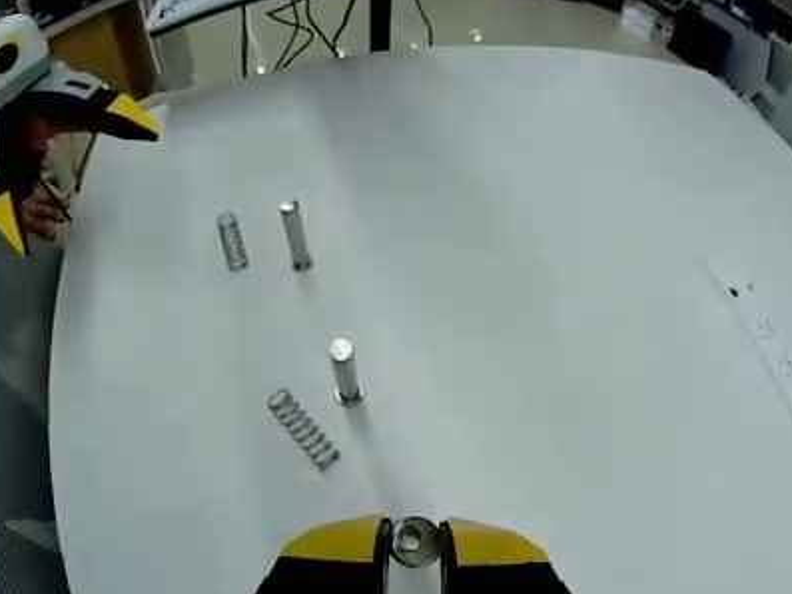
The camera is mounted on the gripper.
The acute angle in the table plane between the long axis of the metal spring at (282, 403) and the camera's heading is 45 degrees.
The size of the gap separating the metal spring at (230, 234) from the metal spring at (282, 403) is 105mm.
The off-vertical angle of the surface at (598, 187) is 90 degrees.
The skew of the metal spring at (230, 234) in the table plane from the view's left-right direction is 66 degrees.
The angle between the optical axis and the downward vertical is 34 degrees.
